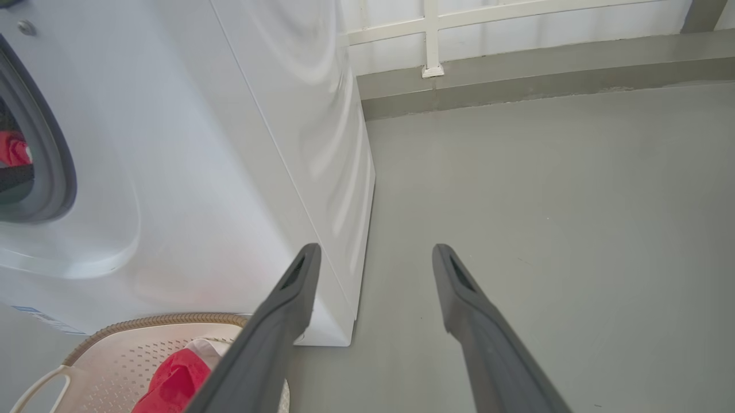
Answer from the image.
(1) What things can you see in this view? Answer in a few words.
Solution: Washing machine, basket, red cloth, railing, ledge, gripper fingers
(2) Camera-wise, the spot at (93,246) or the low ledge at (519,67), which is closer? Tell me briefly.
Solution: Going with the spot at (93,246).
(3) What's the camera depth reading for the spot at (263,159)? A rough figure will do. Tell me briefly.
Solution: The spot at (263,159) sits about 22 cm away.
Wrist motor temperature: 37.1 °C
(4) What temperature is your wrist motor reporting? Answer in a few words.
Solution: 37.1 °C
(5) Can you estimate how far the low ledge at (519,67) is from the spot at (93,246)? A rough figure will do. Tell me briefly.
Solution: Just about 118 cm.
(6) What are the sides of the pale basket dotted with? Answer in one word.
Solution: Holes
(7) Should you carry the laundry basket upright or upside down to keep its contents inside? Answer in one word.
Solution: Upright
